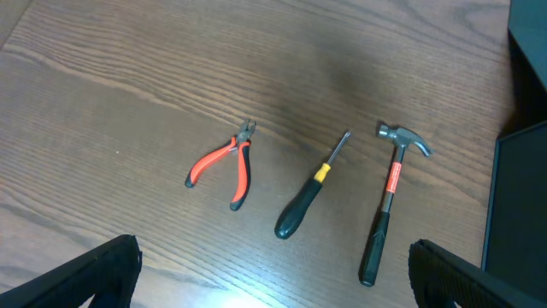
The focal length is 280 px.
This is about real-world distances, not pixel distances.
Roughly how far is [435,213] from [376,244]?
8.0cm

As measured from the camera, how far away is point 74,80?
37.9 centimetres

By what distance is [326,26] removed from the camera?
0.382m

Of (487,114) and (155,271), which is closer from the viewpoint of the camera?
(155,271)

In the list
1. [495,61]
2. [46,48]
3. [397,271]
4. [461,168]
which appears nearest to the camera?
[397,271]

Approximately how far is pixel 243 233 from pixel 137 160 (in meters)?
0.163

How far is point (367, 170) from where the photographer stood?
334mm

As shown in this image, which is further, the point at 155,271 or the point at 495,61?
the point at 495,61

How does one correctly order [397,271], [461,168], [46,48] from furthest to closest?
[46,48] > [461,168] > [397,271]

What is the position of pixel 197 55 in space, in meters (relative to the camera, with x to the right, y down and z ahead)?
(-0.106, -0.136, 0.381)

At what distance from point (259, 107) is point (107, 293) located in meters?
0.296

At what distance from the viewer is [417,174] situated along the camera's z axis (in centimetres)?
33.0

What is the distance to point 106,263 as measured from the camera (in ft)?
0.255

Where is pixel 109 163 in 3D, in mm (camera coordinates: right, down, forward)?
(-209, 12, 349)

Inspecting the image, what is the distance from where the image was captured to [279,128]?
351 millimetres

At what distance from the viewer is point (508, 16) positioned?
0.374 meters

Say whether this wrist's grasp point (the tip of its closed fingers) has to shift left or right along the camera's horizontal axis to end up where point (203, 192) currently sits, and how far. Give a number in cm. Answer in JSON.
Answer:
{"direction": "left", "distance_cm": 8.5}

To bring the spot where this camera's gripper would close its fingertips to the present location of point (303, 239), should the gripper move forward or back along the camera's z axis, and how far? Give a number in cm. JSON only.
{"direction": "forward", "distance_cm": 22.3}

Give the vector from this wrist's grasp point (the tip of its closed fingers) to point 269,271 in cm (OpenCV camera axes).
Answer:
(-0.5, 9.8, 21.7)

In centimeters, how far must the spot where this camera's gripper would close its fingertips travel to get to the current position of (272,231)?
23.4

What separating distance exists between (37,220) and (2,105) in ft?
0.563

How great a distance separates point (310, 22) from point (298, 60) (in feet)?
0.202

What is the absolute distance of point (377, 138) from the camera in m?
0.343

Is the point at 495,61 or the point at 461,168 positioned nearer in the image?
the point at 461,168

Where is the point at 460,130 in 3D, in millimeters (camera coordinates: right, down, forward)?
(229, -29, 341)

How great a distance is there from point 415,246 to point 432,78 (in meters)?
0.334

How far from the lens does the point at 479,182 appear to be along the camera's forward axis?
325 mm
